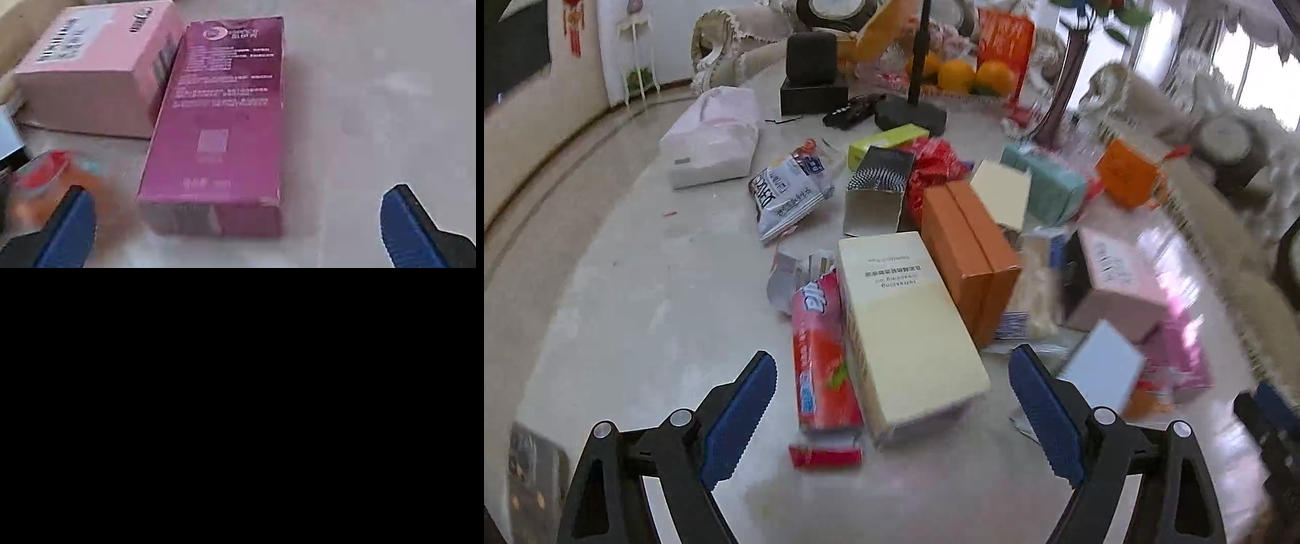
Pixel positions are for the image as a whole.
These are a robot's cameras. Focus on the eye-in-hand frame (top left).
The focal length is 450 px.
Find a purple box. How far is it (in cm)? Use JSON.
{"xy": [222, 121], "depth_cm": 19.2}
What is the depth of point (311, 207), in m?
0.185
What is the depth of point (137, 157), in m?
0.218
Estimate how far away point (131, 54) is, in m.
0.206
